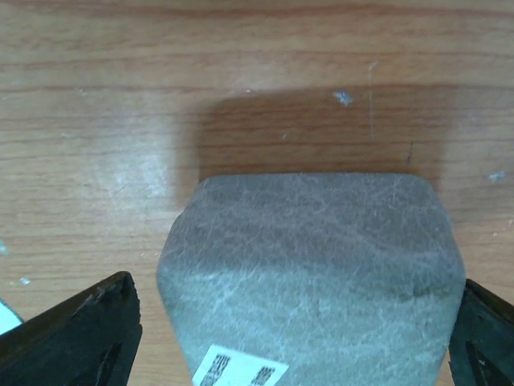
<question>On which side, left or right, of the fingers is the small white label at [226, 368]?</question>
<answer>left</answer>
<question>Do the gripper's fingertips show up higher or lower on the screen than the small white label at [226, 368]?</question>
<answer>higher</answer>
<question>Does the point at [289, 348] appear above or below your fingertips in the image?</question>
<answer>below</answer>
